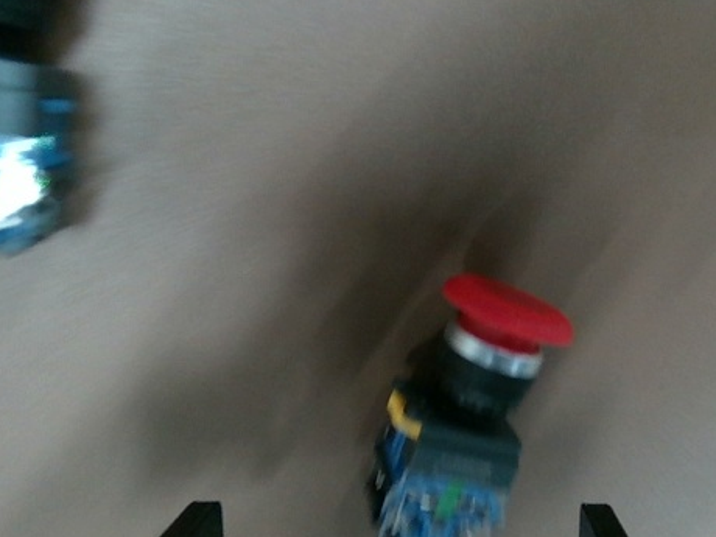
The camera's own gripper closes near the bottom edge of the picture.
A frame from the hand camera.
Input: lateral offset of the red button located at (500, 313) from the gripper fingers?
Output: right 2.6cm
